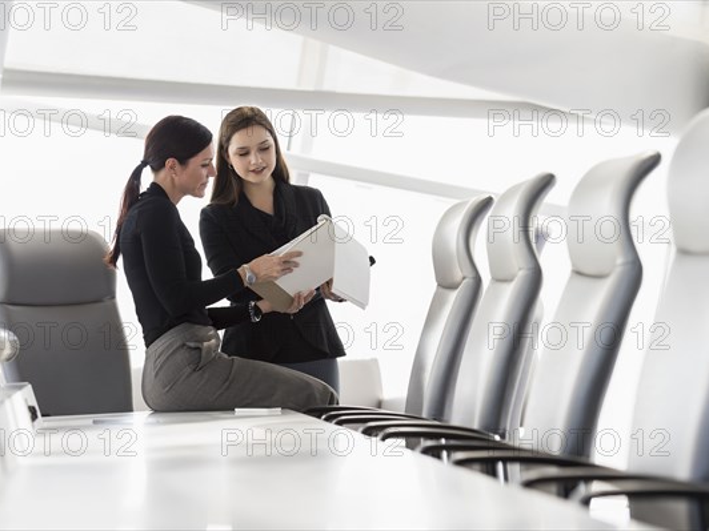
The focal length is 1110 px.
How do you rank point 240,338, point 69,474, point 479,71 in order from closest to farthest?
1. point 69,474
2. point 240,338
3. point 479,71

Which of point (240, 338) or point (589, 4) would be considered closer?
point (240, 338)

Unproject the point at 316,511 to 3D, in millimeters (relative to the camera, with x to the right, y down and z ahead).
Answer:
(-65, 419, 1882)

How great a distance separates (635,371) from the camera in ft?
33.2

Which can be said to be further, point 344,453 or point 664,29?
point 664,29

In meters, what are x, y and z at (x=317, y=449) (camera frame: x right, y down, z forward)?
(-0.09, 0.46, 2.78)

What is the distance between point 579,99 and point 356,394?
8.49 ft

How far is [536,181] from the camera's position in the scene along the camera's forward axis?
12.4ft

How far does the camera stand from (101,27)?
7617mm

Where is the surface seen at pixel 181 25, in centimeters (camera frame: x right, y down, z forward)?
(-121, -168, 774)

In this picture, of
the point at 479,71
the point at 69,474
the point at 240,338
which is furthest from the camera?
the point at 479,71

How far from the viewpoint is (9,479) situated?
2233 millimetres

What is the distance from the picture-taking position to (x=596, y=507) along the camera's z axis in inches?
209

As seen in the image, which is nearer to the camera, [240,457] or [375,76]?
[240,457]

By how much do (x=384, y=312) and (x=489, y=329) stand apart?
530 cm

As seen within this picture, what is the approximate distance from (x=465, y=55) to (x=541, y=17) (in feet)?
2.44

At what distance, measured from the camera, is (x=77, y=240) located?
485cm

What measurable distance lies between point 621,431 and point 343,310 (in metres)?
2.82

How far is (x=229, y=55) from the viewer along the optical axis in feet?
25.8

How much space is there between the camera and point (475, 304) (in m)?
4.57

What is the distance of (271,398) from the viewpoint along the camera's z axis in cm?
381

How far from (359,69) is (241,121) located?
146 inches

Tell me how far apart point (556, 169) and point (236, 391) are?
642 cm
